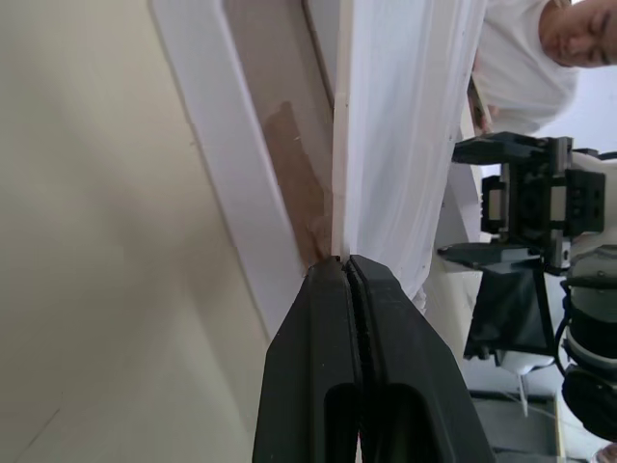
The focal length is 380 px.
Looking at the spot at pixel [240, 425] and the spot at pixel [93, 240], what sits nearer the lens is the spot at pixel [93, 240].
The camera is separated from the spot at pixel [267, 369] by 0.062 metres.
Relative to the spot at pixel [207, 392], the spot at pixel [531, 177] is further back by 0.102 metres.
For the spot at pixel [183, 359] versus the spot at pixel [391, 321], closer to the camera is the spot at pixel [391, 321].
